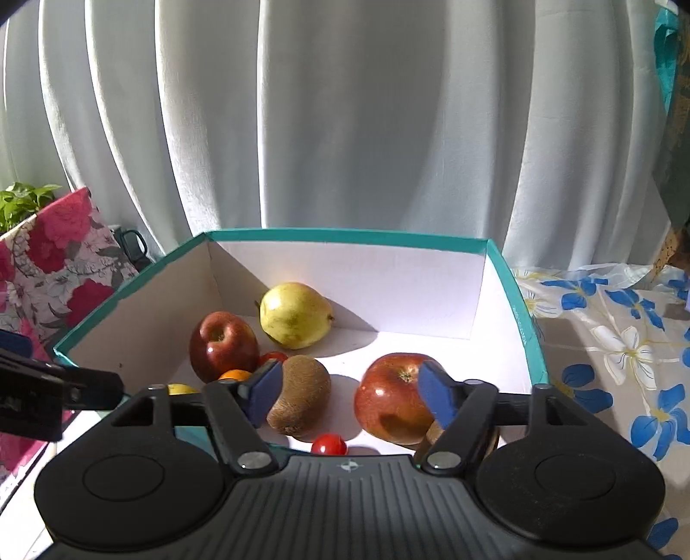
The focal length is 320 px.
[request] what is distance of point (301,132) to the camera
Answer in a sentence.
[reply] Point (301,132) sits about 35.6 centimeters away.
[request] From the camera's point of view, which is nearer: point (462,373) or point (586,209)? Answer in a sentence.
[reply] Point (462,373) sits closer.
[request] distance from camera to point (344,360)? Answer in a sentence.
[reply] Point (344,360) sits about 29.3 centimeters away.
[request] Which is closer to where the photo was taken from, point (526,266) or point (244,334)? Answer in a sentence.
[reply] It's point (244,334).
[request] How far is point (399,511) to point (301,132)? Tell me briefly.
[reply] Roughly 39.2 centimeters.
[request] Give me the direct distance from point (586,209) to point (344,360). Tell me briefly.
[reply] Straight line: 38.6 centimeters.
